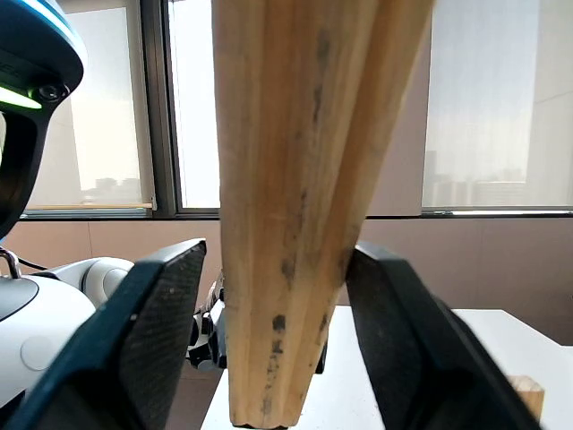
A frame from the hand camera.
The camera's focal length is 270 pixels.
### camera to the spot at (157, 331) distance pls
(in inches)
Close to 2.6 inches.

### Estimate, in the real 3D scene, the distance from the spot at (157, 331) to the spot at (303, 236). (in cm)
Approximately 4.5 centimetres.

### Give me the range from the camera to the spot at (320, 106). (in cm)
Approximately 6.5 centimetres.

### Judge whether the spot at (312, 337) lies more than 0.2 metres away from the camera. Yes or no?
No

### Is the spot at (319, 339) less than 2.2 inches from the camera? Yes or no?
No

